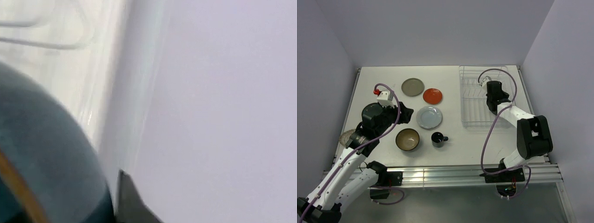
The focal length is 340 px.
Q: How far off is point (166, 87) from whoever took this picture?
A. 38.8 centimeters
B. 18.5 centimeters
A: A.
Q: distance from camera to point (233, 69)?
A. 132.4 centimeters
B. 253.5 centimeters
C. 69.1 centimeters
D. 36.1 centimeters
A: D.
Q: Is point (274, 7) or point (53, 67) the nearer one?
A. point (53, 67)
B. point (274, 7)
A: A.
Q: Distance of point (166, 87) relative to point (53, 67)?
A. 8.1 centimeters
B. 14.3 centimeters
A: B.
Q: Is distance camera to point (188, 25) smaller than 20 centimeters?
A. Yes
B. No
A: B.
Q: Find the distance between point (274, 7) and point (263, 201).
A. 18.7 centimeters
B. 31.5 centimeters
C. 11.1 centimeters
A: A.
